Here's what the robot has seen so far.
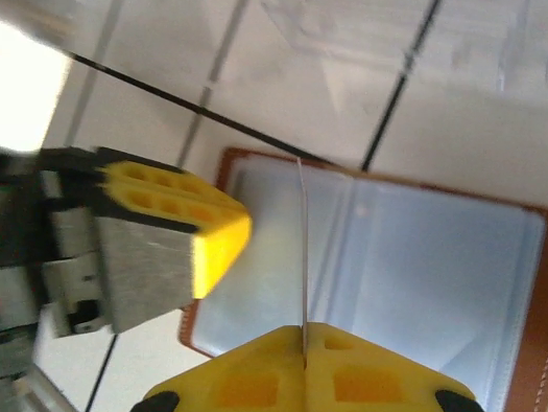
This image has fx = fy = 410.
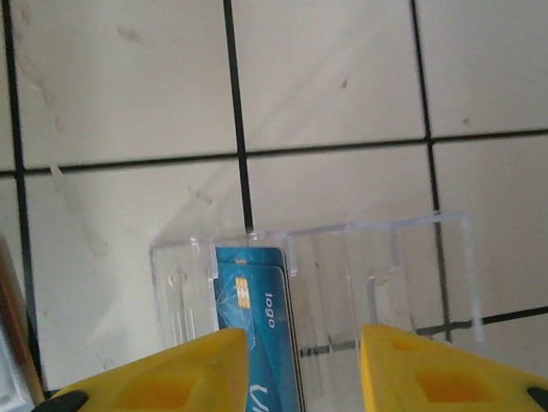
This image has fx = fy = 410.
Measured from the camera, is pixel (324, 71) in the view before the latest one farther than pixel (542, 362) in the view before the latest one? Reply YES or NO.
YES.

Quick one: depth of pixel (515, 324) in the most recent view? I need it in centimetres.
Around 21.9 centimeters.

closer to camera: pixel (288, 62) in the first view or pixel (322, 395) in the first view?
Pixel (322, 395) in the first view is closest.

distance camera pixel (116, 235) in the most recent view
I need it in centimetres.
Estimated at 19.4 centimeters.

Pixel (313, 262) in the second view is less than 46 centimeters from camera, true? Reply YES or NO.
YES.

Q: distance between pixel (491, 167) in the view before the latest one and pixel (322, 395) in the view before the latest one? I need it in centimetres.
~12.4 centimeters

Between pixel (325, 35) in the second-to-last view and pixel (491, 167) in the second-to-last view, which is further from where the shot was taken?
My answer is pixel (325, 35) in the second-to-last view.

